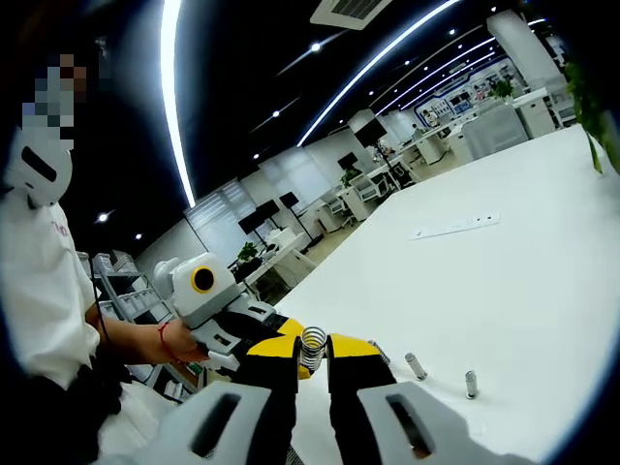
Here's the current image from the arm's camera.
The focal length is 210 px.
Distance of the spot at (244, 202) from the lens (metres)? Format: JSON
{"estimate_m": 4.76}
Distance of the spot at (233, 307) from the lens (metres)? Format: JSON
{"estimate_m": 0.21}
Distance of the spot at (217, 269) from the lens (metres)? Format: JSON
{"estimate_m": 0.20}
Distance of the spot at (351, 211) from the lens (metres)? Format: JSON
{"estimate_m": 4.60}
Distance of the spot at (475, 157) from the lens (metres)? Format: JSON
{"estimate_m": 0.90}
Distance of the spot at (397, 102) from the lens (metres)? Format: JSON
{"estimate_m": 5.17}
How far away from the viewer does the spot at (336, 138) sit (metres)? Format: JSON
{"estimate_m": 6.00}
